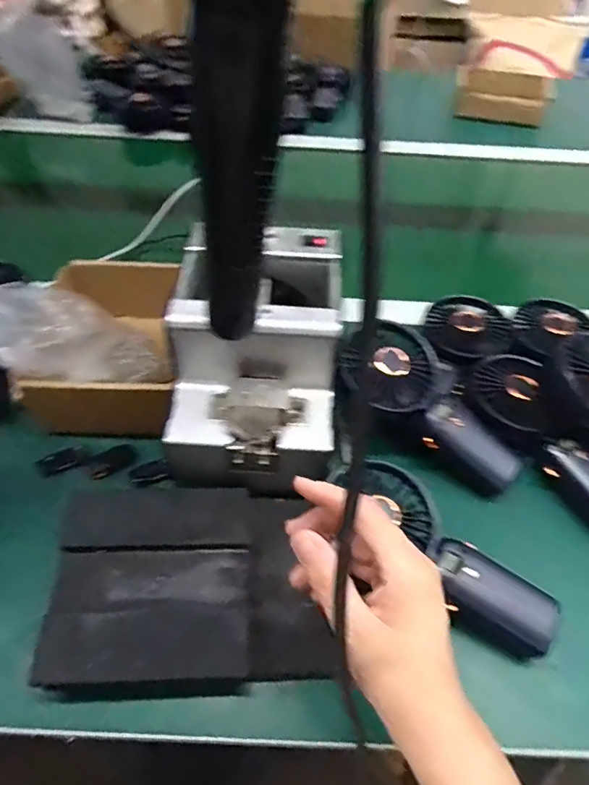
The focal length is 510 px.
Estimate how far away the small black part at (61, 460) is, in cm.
45.3
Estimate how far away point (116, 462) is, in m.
0.447
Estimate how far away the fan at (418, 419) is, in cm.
44.4
